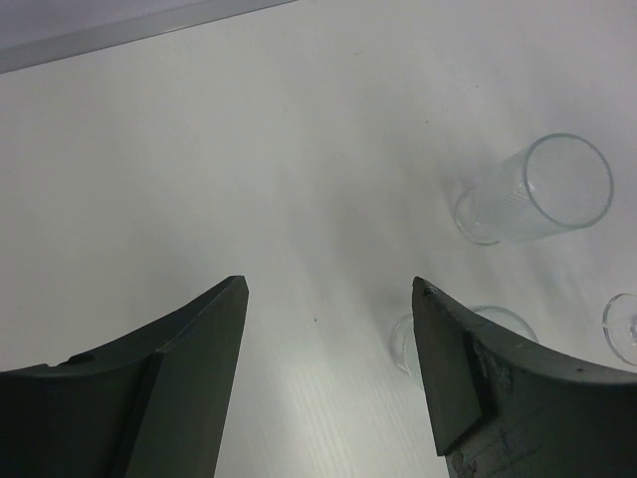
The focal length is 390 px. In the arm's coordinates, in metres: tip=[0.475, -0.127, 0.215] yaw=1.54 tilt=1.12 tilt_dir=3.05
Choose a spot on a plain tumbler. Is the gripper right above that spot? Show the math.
Plain tumbler: pixel (551, 189)
Where the gripper would land: (300, 314)
Error right in the picture ≈ 0.197 m
Error up in the picture ≈ 0.097 m
Picture right, in the arm's axes = (cos(yaw), sin(yaw)) = (cos(1.54), sin(1.54)) = (0.031, 1.000)
Picture up, in the arm's axes = (-sin(yaw), cos(yaw)) = (-1.000, 0.031)
Move = error right × picture right + error up × picture up = 0.197 × (0.031, 1.000) + 0.097 × (-1.000, 0.031) = (-0.091, 0.200) m
New position = tip + move = (0.475, -0.127) + (-0.091, 0.200) = (0.384, 0.073) m
Distance to move = √((-0.091)² + 0.200²) = 0.220 m
Lined up (within 0.02 m)? 0.220 ≥ 0.02, so no
